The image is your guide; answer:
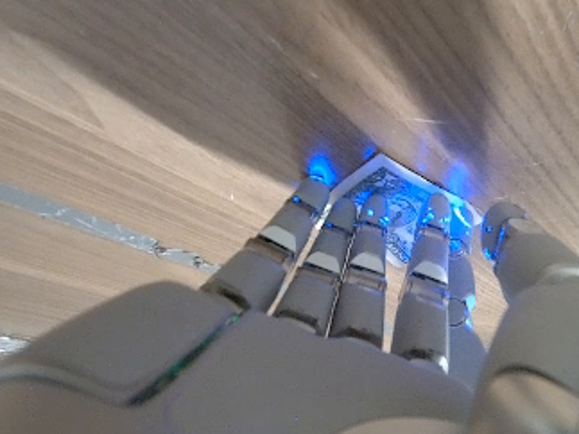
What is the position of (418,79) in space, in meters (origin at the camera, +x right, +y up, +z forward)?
(0.045, 0.044, 0.136)

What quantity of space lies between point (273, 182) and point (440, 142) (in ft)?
0.256

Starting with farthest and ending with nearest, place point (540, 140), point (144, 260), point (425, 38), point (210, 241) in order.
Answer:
point (144, 260), point (210, 241), point (540, 140), point (425, 38)

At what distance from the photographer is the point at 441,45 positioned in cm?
12.4

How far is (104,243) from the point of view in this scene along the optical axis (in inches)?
10.30

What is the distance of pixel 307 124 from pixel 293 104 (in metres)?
0.010

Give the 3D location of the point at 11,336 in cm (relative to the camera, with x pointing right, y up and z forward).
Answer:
(-24.7, -10.5, 44.5)

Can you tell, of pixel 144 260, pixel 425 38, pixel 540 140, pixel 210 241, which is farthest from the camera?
pixel 144 260

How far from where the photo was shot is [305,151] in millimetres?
175

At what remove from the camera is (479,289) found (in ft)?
0.846

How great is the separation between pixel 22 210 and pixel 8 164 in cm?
4.1

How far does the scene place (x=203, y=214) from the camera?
226 mm

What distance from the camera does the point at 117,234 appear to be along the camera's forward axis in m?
0.251

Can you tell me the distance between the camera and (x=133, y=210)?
229 millimetres

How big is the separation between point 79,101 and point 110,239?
0.347 feet

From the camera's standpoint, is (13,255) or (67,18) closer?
(67,18)

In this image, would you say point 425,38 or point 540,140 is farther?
point 540,140

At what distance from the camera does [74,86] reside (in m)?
0.162

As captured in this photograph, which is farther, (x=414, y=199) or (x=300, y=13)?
(x=414, y=199)

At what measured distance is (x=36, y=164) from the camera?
202 millimetres

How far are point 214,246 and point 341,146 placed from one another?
116mm

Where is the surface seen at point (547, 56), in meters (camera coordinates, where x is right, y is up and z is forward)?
(0.085, 0.050, 0.120)

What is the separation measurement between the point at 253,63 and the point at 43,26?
0.059 meters
